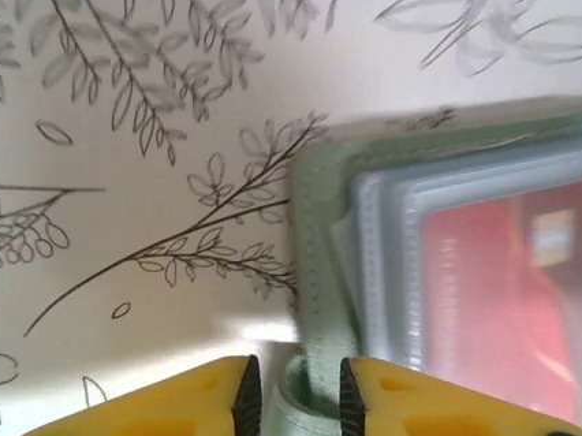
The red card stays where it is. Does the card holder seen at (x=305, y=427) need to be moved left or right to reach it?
right

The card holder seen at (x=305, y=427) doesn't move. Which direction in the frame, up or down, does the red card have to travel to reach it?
down

